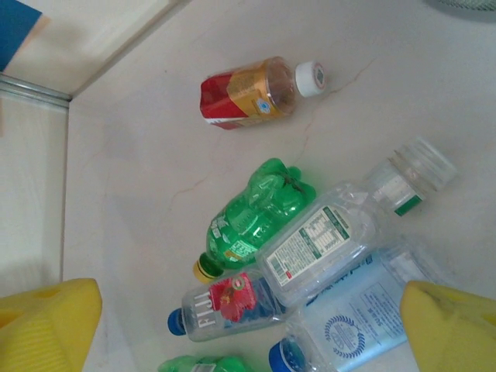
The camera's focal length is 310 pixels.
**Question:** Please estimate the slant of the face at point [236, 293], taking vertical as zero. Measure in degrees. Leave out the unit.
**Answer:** 79

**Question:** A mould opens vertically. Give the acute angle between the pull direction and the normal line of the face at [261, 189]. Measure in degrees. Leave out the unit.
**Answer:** 3

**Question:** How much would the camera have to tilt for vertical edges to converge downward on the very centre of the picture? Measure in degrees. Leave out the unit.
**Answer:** 40

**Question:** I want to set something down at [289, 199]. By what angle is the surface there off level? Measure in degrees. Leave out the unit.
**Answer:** 44

